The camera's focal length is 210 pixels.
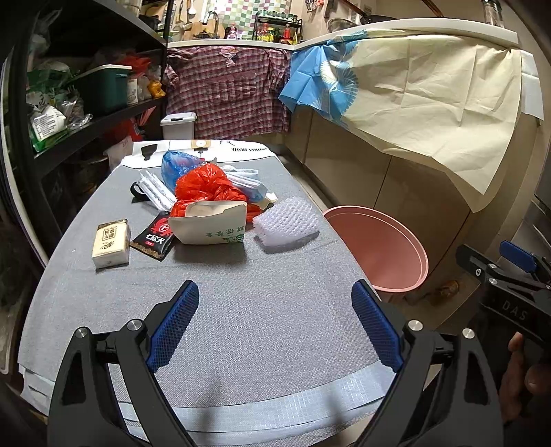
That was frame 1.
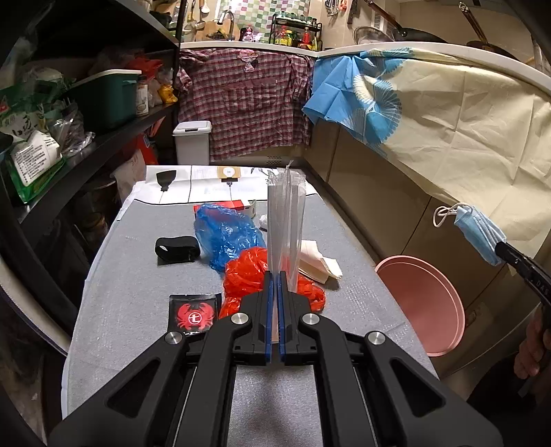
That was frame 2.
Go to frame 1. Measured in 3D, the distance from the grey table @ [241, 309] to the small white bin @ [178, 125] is 107.7 centimetres.
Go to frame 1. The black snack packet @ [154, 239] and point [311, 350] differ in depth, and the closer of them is point [311, 350].
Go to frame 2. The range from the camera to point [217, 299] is 25.6 centimetres.
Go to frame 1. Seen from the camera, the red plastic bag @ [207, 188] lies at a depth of 26.2 centimetres.
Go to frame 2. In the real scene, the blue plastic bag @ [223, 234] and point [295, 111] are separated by 110.9 centimetres, point to point.
